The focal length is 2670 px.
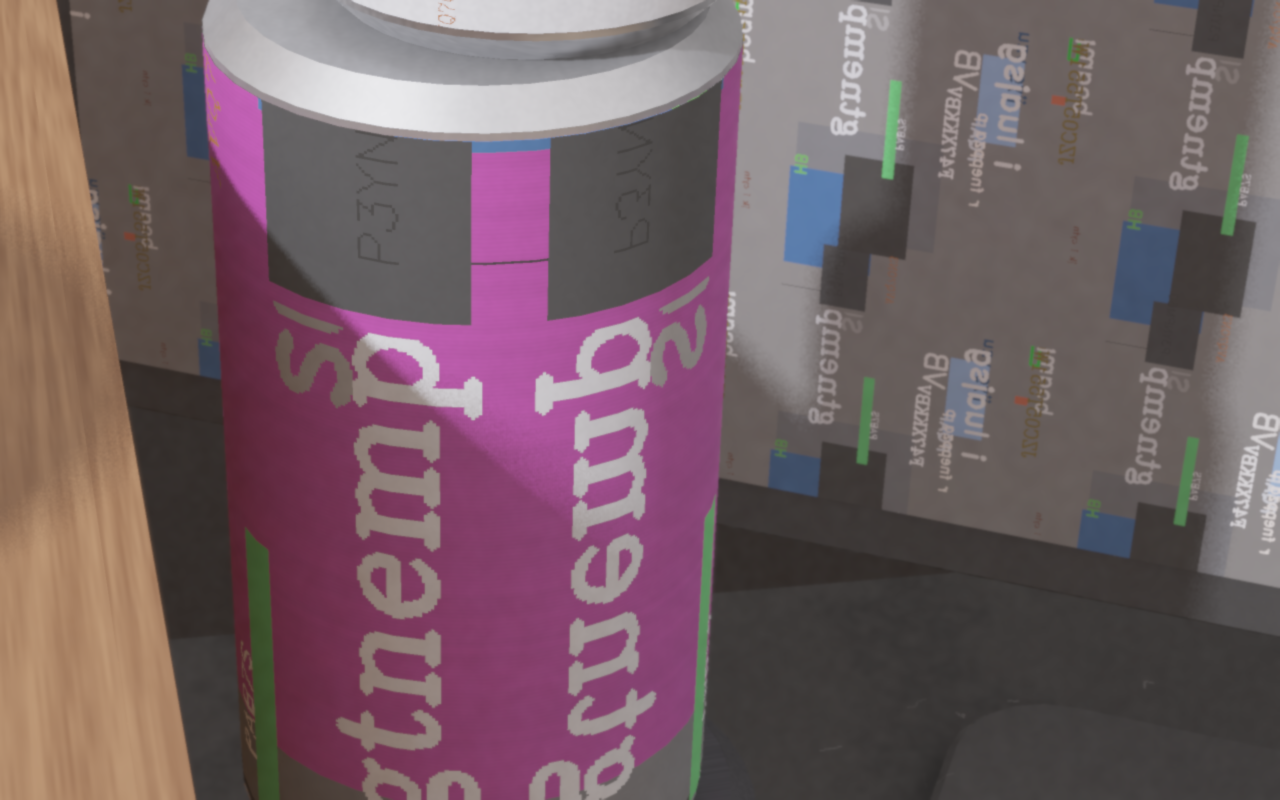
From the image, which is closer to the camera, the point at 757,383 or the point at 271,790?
the point at 271,790

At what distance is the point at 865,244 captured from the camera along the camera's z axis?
19.22 inches

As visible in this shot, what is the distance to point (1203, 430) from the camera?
1.593ft

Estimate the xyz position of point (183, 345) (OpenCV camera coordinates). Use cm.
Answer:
(-9.4, -1.1, 54.7)

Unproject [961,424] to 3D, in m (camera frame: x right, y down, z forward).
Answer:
(0.060, 0.005, 0.500)

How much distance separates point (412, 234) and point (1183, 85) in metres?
0.193

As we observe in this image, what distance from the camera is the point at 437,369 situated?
31.5 centimetres

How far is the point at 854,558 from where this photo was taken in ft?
2.950

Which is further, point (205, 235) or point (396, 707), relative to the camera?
point (205, 235)

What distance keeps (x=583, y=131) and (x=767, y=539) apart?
1.943ft

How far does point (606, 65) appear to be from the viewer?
0.307 metres

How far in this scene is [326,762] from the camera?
352 mm

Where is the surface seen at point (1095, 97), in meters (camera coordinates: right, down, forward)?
(0.079, -0.052, 0.461)

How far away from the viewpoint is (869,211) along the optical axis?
0.485 meters

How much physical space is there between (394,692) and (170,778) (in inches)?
5.75

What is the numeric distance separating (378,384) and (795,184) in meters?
0.183

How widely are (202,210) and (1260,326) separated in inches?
8.11

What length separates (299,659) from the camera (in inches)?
13.64

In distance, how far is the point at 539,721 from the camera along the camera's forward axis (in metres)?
0.344

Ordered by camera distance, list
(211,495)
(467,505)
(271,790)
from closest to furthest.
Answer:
(467,505), (271,790), (211,495)

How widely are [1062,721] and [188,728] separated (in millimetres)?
205

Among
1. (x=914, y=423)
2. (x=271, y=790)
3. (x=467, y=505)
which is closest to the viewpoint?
(x=467, y=505)
